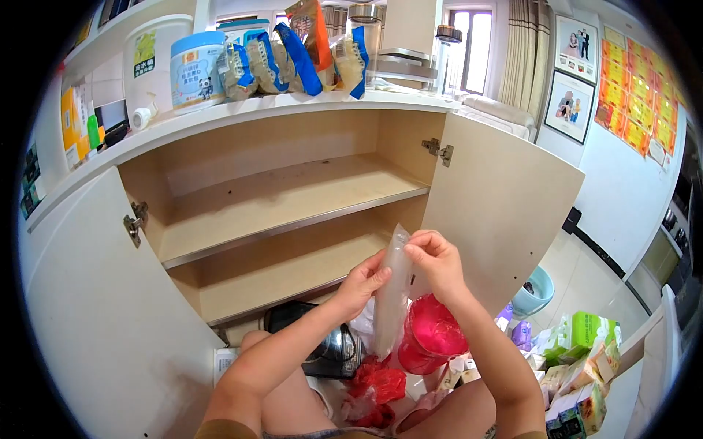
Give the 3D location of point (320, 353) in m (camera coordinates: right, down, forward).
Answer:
(-0.148, 0.429, 0.674)

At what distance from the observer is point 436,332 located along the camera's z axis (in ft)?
2.231

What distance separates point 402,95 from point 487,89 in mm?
2388

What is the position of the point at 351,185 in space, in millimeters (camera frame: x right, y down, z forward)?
(-35, -119, 621)

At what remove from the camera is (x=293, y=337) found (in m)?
0.306

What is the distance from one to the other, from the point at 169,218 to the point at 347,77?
21.49 inches

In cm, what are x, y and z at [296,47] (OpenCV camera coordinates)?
(-9.7, -26.1, 23.7)

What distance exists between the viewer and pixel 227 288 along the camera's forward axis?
0.578 metres

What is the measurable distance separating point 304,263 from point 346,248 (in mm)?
162

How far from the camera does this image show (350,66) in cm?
28.4

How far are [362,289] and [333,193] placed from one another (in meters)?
0.307

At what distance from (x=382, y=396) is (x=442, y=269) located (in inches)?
21.92

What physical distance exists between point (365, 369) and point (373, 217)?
575 mm

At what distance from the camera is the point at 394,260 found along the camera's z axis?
1.128 feet

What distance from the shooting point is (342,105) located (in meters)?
0.357

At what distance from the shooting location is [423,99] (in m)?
0.414

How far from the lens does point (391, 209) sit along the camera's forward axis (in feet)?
3.108

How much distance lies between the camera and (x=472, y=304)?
27.7 cm
